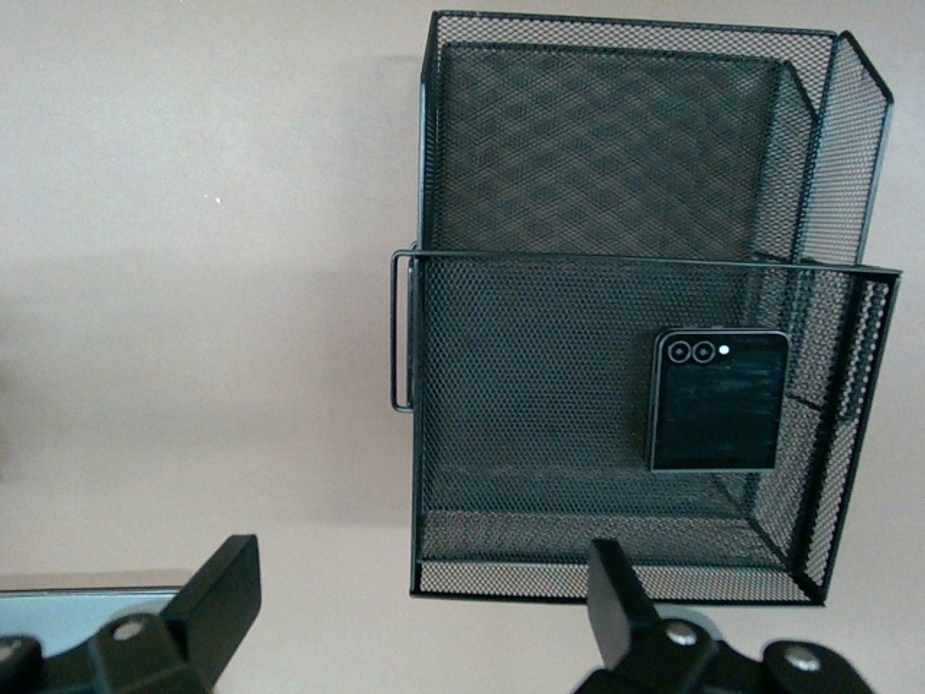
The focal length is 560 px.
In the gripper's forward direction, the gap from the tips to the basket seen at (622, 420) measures 16.0 cm.
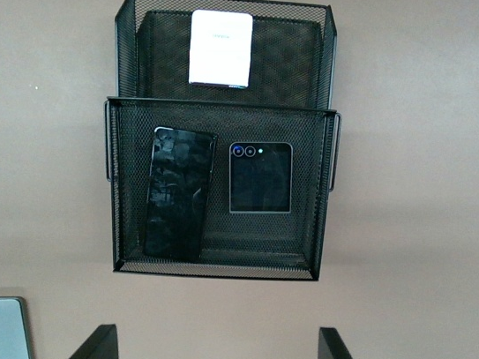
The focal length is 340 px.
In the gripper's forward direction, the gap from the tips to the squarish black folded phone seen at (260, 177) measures 23.7 cm.
